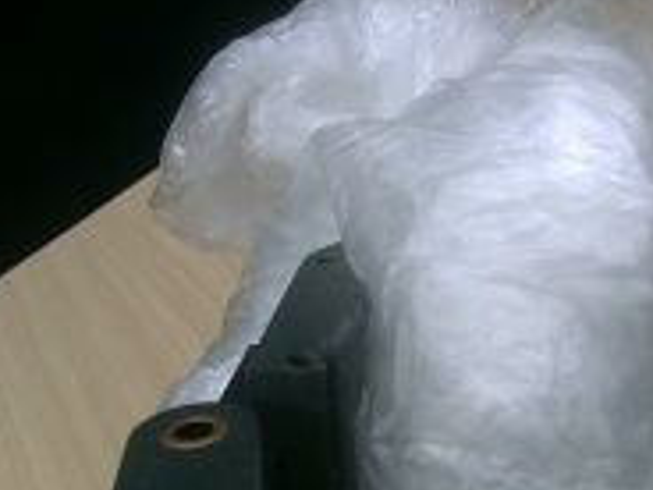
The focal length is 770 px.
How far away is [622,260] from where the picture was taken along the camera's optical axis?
8.1 centimetres

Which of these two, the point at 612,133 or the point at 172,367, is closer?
the point at 612,133

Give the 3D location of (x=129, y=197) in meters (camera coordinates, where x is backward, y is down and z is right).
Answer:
(-0.547, -0.032, -0.129)

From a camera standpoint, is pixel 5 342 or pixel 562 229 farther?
pixel 5 342

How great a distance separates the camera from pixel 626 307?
79 millimetres

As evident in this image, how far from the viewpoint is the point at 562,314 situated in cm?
7.9

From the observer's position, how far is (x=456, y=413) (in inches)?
3.06

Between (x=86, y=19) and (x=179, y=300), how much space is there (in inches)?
19.46

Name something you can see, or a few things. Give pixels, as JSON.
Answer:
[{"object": "crumpled clear plastic bag", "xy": [537, 296]}]

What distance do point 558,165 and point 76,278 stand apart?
45.9 cm

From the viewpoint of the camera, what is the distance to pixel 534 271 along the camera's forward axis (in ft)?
0.266

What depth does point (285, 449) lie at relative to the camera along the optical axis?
0.076 meters

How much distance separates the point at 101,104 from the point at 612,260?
858 millimetres

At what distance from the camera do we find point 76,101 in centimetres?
86.6

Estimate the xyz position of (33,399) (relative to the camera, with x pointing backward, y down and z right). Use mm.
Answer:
(-452, 84, -157)

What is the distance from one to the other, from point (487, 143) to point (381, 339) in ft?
0.089

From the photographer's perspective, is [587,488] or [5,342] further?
[5,342]

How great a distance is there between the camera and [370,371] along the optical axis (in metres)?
0.085
